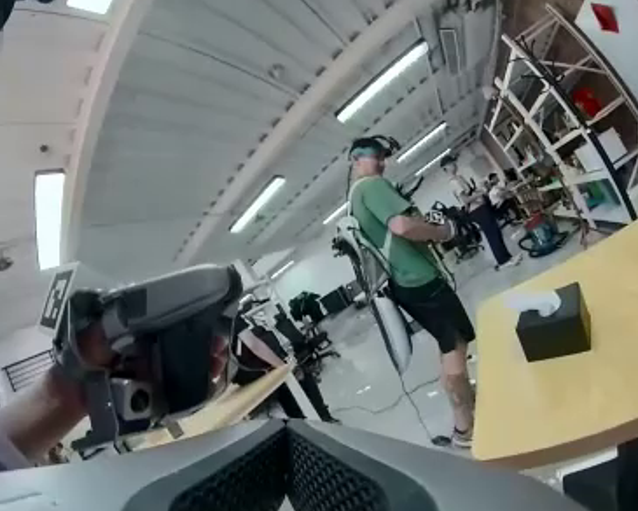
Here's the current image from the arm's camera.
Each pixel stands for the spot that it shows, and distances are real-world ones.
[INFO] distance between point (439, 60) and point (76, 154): 14.5 ft.
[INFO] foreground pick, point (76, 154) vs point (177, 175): Point (76, 154).
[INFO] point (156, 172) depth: 7.6 ft.
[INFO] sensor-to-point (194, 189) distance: 9.7 ft.
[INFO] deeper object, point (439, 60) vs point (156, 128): Point (439, 60).
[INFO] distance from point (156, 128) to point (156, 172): 1.8 ft.
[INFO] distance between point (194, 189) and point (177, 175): 1.4 ft.
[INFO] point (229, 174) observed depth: 10.4 ft.
